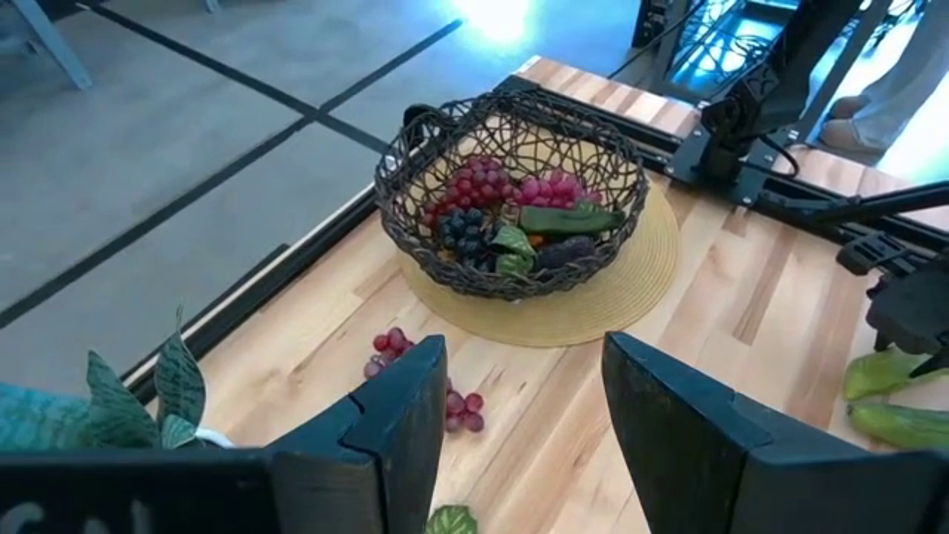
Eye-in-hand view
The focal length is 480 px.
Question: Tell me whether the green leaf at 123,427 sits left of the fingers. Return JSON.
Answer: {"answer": true}

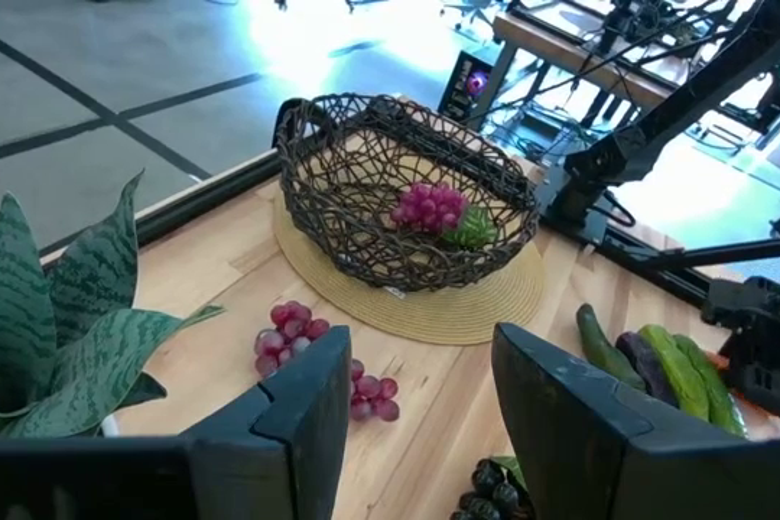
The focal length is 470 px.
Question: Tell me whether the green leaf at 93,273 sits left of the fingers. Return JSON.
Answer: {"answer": true}

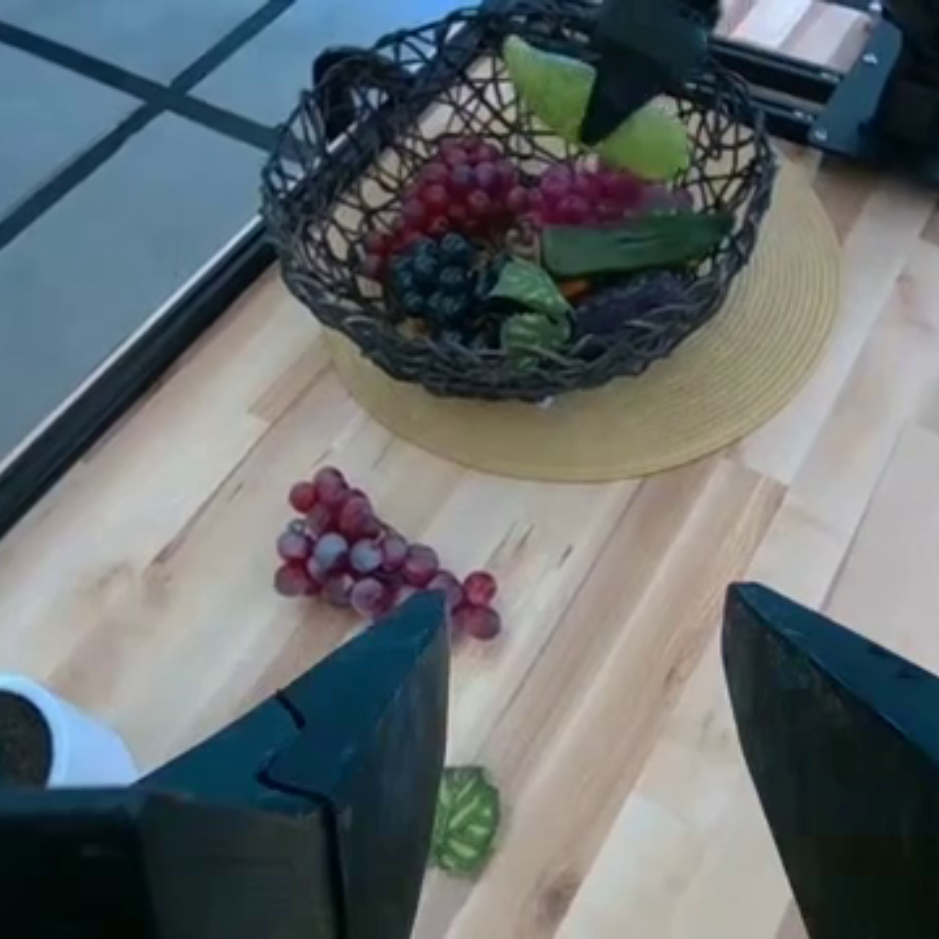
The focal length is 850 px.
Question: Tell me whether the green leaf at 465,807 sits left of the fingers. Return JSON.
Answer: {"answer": true}

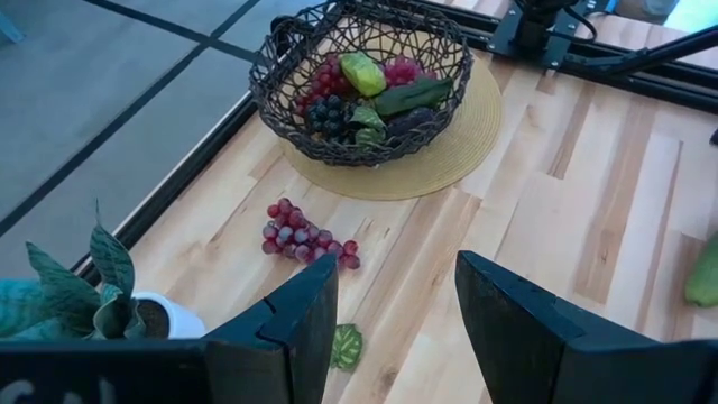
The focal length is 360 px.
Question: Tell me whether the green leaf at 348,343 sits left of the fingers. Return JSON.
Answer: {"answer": true}

